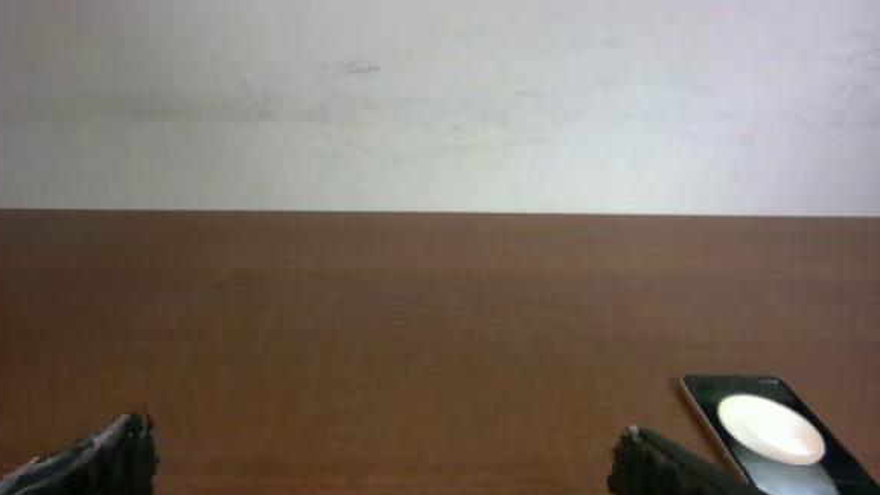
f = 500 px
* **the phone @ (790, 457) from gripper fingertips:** 31.9 centimeters
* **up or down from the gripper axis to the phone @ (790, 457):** down
